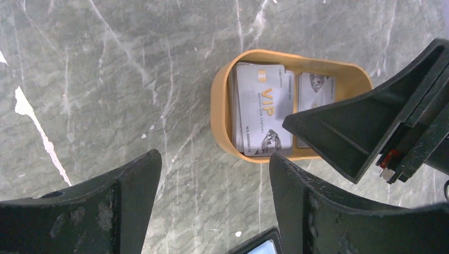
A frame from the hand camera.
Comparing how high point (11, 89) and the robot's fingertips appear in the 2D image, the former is higher.
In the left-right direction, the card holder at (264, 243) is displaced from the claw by 0.05 metres right.
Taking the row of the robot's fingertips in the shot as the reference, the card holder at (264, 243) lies below it.
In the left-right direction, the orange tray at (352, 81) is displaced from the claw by 0.16 metres right.
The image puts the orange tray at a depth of 0.27 metres.
